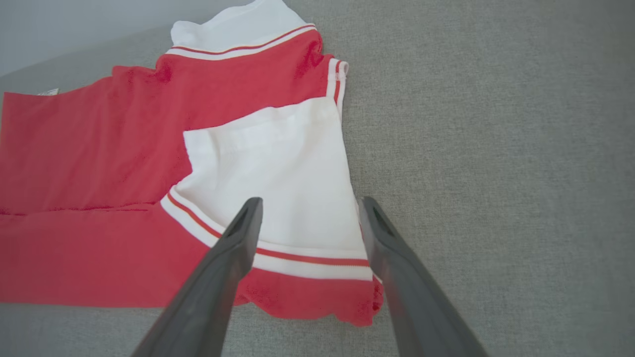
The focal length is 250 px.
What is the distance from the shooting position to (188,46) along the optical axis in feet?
0.801

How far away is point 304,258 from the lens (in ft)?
0.485

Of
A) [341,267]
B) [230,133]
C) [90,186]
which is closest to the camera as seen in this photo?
[341,267]

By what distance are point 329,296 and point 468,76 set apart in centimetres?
18.2

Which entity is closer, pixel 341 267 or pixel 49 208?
pixel 341 267

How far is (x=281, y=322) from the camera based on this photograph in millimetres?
152

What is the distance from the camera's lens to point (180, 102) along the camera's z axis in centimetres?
21.8

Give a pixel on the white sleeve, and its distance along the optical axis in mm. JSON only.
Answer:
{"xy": [278, 169], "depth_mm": 172}

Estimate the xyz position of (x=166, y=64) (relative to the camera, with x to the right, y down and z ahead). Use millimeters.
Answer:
(-146, -111, 234)

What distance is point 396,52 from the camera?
0.645ft

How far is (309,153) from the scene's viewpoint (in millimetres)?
171

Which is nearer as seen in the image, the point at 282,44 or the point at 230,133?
the point at 230,133

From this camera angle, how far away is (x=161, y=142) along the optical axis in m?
0.208

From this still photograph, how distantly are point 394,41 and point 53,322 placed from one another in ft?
1.205

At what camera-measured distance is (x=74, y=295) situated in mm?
186

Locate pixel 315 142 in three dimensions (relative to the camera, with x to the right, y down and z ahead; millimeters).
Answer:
(0, -25, 173)

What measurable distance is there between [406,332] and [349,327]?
95 millimetres

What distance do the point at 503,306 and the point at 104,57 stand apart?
0.464m
